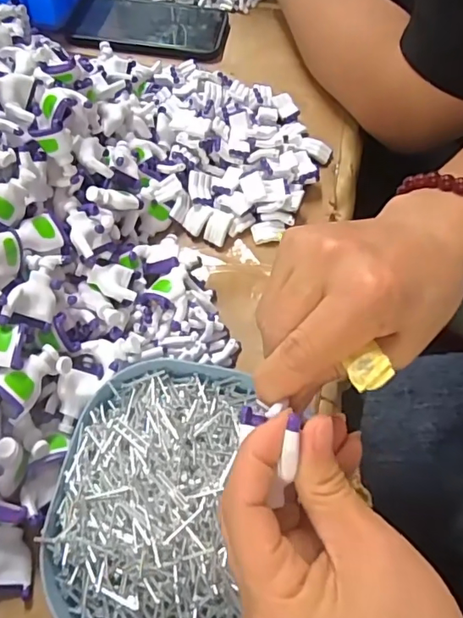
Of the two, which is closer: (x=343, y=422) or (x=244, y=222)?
(x=343, y=422)

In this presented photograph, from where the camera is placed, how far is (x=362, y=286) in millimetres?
199

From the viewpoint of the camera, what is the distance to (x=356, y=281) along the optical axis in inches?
7.90

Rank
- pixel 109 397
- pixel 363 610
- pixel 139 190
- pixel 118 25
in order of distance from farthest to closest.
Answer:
pixel 118 25
pixel 139 190
pixel 109 397
pixel 363 610

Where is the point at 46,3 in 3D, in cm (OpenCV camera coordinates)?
(-19.6, -32.7, 47.3)

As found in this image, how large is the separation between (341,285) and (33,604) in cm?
23.5

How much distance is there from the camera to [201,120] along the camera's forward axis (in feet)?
1.295

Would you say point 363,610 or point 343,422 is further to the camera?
point 343,422

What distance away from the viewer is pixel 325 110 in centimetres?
45.0

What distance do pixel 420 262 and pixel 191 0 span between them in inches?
17.85

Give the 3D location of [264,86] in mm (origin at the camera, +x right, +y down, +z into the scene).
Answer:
(30, -213, 450)

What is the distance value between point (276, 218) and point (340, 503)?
23.0cm

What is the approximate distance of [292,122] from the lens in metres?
0.440

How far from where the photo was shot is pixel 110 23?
0.481 metres

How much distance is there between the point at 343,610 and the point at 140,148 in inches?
12.33

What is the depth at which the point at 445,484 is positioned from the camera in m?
0.397

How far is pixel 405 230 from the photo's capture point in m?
0.236

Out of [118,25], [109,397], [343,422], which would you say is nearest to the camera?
[343,422]

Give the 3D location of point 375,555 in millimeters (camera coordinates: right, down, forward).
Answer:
(47, 80, 201)

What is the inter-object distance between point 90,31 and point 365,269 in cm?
43.4

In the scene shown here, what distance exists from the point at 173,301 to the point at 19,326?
0.099 m

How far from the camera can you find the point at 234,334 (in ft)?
1.204
